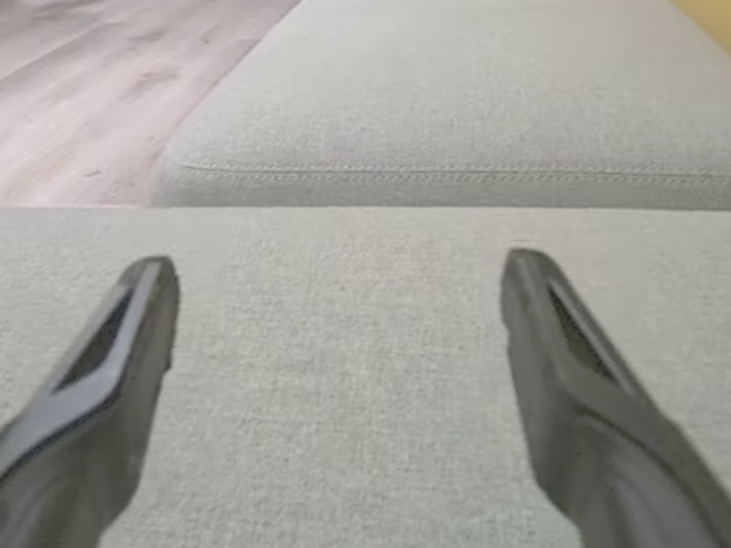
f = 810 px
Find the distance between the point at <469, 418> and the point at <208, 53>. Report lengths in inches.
85.7 inches
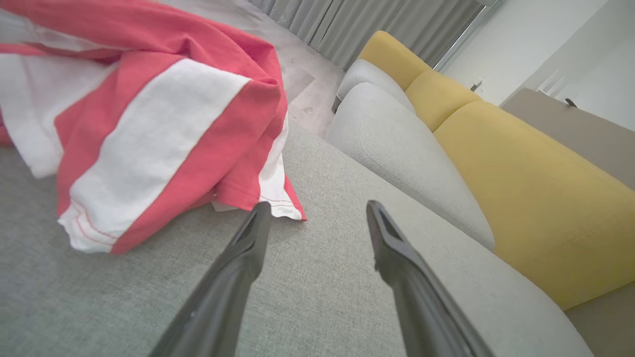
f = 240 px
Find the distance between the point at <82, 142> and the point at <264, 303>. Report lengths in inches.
5.7 inches
